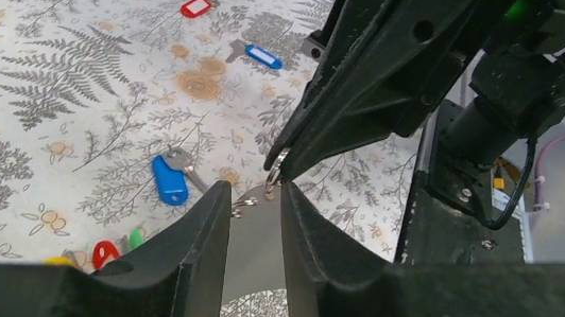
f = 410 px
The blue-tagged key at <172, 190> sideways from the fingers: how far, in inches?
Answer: 2.5 in left.
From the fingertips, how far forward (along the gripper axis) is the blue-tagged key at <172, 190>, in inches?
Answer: 3.4 in.
